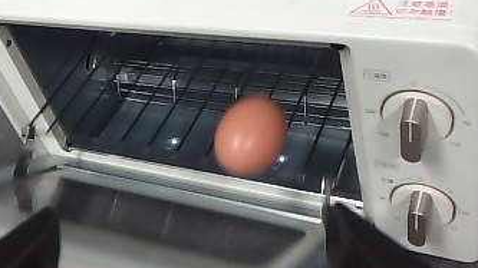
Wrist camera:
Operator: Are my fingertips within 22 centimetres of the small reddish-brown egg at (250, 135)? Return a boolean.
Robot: false
